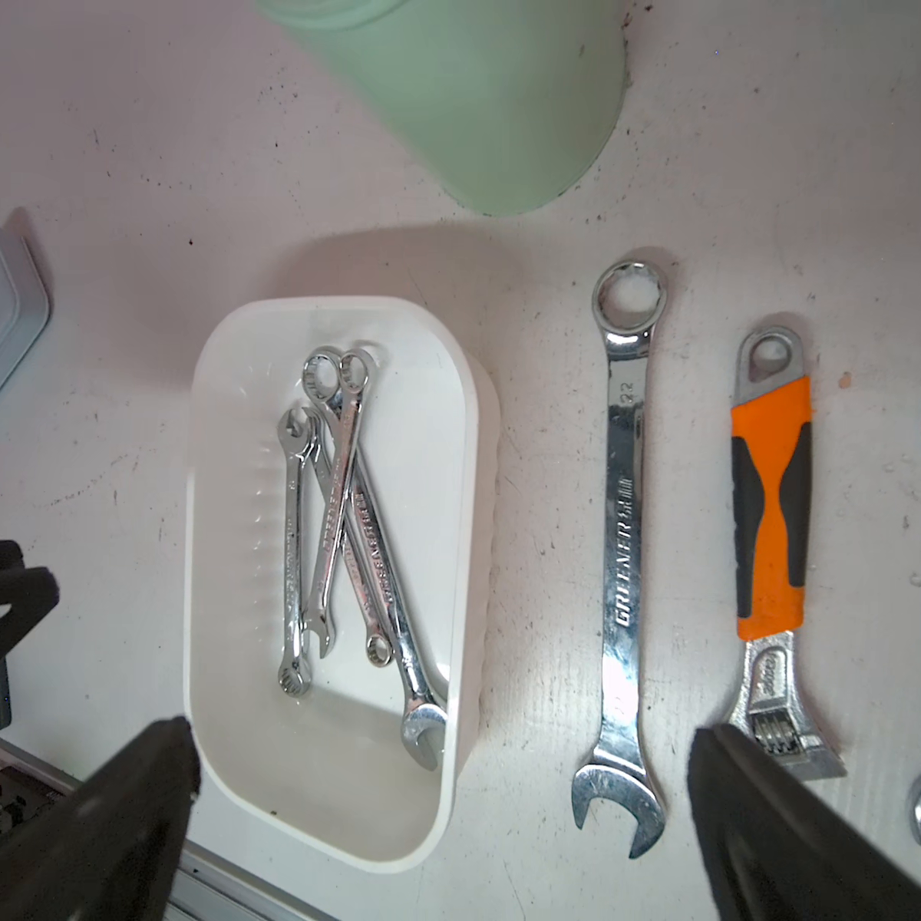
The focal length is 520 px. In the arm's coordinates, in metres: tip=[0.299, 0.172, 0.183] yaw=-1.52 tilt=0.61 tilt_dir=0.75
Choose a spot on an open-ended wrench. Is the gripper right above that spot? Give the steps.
Open-ended wrench: at (612, 778)
Going straight down, the gripper lands at: (601, 571)
Error right in the picture: about 0.006 m
Error up in the picture: about -0.093 m
Picture right, in the arm's axes = (cos(yaw), sin(yaw)) = (cos(-1.52), sin(-1.52)) = (0.051, -0.999)
Picture up, in the arm's axes = (-sin(yaw), cos(yaw)) = (0.999, 0.051)
Move = error right * picture right + error up * picture up = 0.006 * (0.051, -0.999) + (-0.093) * (0.999, 0.051) = (-0.093, -0.011) m
New position = tip + move = (0.299, 0.172) + (-0.093, -0.011) = (0.206, 0.161) m
Distance to move = sqrt((-0.093)^2 + (-0.011)^2) = 0.094 m
Lined up (within 0.02 m)? 0.094 >= 0.02, so no
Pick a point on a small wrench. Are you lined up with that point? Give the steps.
Small wrench: at (295, 433)
Going straight down, the gripper lands at: (601, 571)
Error right in the picture: about -0.189 m
Error up in the picture: about 0.064 m
Picture right, in the arm's axes = (cos(yaw), sin(yaw)) = (cos(-1.52), sin(-1.52)) = (0.051, -0.999)
Picture up, in the arm's axes = (-sin(yaw), cos(yaw)) = (0.999, 0.051)
Move = error right * picture right + error up * picture up = -0.189 * (0.051, -0.999) + 0.064 * (0.999, 0.051) = (0.054, 0.192) m
New position = tip + move = (0.299, 0.172) + (0.054, 0.192) = (0.353, 0.364) m
Distance to move = sqrt(0.054^2 + 0.192^2) = 0.199 m
Lined up (within 0.02 m)? 0.199 >= 0.02, so no
